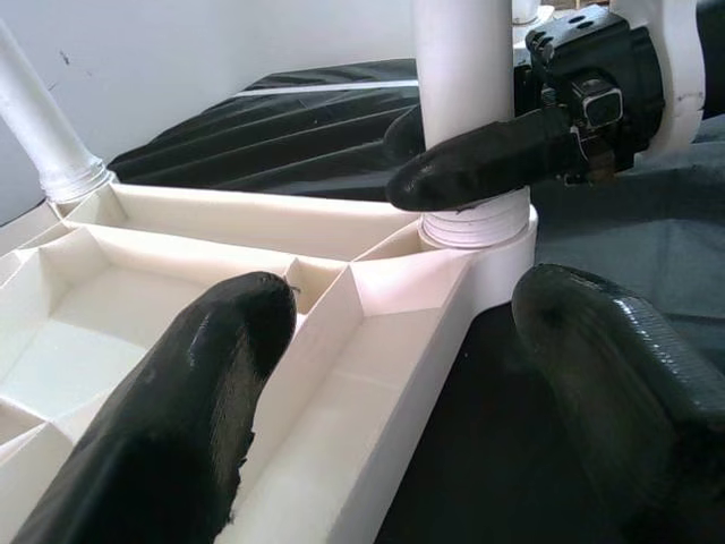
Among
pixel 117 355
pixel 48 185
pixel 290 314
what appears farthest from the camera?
pixel 48 185

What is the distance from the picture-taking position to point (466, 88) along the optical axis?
0.551ft

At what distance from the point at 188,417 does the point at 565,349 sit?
6.2cm

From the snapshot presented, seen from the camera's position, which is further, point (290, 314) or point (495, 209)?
point (495, 209)

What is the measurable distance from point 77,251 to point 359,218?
7.93 inches

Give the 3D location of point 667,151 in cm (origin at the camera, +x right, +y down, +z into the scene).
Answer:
(10.5, -4.2, 16.0)

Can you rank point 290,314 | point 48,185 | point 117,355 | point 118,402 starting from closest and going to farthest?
point 118,402 → point 290,314 → point 117,355 → point 48,185

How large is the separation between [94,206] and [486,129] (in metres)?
0.320

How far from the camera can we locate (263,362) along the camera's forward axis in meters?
0.085

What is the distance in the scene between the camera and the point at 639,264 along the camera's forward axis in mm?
243

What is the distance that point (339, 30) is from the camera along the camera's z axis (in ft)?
2.906

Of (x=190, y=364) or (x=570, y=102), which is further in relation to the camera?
(x=570, y=102)

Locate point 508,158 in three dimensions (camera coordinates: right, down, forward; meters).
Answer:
(0.050, -0.040, 0.162)

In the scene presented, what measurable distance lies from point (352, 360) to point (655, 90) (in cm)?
14.8

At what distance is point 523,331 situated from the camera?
9.9cm

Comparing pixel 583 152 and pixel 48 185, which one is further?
pixel 48 185

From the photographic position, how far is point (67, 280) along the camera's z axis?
12.23 inches

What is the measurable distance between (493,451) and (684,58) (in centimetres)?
14.7

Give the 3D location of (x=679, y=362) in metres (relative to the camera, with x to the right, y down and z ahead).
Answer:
(0.042, 0.012, 0.062)

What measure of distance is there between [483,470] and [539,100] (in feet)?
0.466

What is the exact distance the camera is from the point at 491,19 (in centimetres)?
15.7

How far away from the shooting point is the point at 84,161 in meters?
0.367

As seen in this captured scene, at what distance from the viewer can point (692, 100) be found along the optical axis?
145 mm
